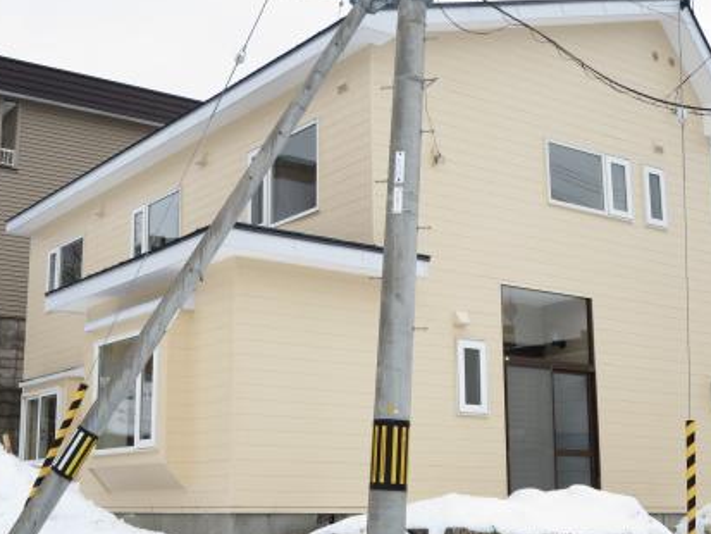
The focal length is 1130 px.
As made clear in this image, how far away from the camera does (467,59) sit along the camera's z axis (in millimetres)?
15542

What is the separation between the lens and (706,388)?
17.2 metres

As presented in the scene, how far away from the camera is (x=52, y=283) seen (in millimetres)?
21229

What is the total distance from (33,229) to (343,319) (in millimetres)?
10680

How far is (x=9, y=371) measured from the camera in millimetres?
22171

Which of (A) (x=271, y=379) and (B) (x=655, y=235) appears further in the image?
(B) (x=655, y=235)

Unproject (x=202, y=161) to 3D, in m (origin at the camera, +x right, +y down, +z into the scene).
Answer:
(-2.37, -1.64, 17.35)

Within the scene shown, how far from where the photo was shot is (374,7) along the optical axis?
420 inches

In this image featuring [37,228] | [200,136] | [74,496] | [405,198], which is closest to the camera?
[405,198]

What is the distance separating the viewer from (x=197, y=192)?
17407mm

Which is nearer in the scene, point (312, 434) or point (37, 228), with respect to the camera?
point (312, 434)

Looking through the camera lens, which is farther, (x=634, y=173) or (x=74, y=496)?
(x=634, y=173)

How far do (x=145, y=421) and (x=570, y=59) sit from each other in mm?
8181

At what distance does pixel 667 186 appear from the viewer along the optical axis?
17.6 meters

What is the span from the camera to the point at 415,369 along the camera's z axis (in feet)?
45.9

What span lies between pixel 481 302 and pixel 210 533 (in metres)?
4.66

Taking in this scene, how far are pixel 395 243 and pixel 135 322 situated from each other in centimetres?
556

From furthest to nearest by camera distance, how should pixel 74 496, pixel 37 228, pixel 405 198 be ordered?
1. pixel 37 228
2. pixel 74 496
3. pixel 405 198

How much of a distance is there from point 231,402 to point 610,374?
237 inches

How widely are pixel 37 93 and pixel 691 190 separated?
1506 cm

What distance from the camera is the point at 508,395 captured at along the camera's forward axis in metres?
15.0

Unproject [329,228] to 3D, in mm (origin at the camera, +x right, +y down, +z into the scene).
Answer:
(-337, -505, 14675)

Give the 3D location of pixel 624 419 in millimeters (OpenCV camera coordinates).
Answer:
(3793, 2153, 16033)
